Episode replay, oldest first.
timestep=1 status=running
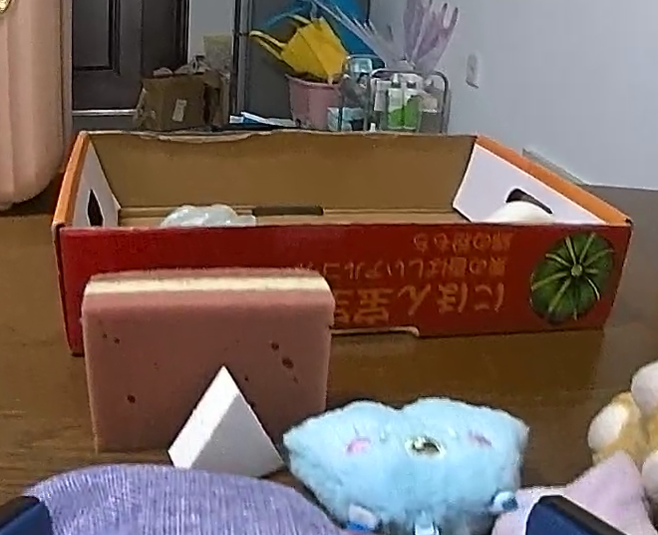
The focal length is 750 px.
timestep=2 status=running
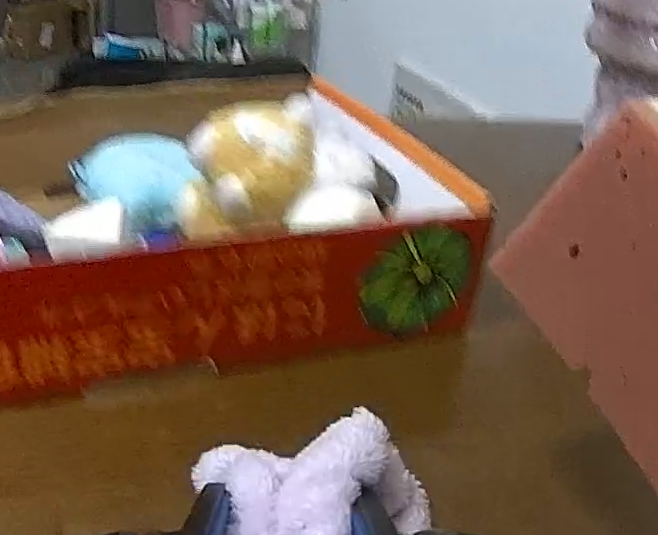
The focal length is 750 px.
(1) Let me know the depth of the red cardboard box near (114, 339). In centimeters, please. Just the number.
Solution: 29.0
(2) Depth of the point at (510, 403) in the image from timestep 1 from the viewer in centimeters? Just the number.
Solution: 35.6
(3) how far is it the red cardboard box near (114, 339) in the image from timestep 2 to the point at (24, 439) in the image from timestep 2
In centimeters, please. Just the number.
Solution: 5.5
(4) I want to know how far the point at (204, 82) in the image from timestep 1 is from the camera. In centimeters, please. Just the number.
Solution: 422.4
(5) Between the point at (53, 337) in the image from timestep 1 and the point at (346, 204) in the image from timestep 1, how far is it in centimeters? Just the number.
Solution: 29.1
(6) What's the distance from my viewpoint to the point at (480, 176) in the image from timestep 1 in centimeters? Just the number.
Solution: 59.8
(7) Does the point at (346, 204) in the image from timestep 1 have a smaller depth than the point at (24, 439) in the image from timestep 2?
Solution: No.
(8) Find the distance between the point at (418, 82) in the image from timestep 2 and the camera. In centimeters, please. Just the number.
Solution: 149.7
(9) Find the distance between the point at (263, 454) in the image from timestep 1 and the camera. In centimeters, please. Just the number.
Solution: 28.0
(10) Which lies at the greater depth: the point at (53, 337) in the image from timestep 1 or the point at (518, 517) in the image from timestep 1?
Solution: point at (53, 337) in the image from timestep 1
